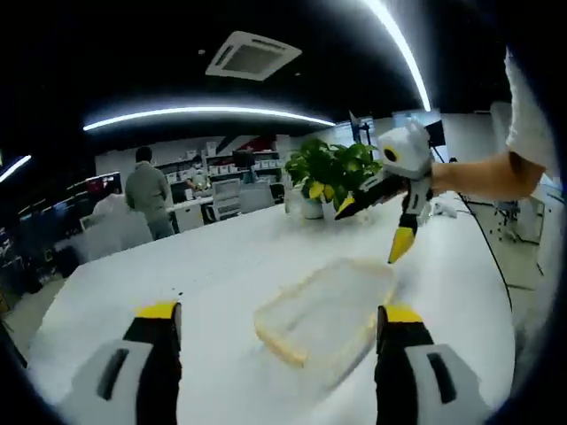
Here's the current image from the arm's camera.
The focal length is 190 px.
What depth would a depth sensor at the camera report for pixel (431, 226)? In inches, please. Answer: 21.1 inches
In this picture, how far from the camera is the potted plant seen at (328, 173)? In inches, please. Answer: 23.5 inches
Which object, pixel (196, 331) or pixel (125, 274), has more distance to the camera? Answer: pixel (125, 274)
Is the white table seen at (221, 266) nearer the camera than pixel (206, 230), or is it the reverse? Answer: the white table seen at (221, 266)
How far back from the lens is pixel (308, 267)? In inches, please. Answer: 16.4 inches
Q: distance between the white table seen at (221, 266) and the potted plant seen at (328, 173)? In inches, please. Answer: 17.2 inches
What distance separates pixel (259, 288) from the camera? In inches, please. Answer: 13.9 inches
